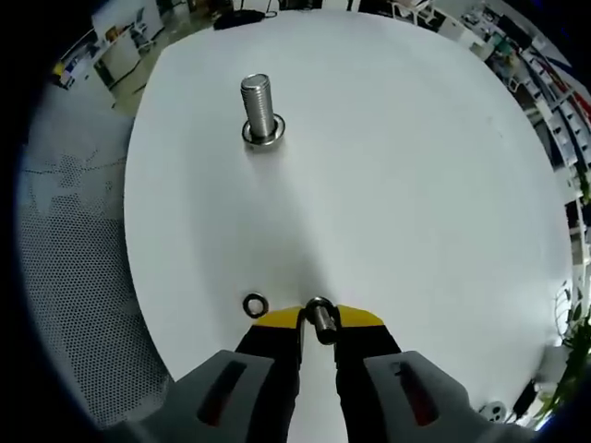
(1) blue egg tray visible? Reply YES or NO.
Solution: NO
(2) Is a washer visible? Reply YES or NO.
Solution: YES
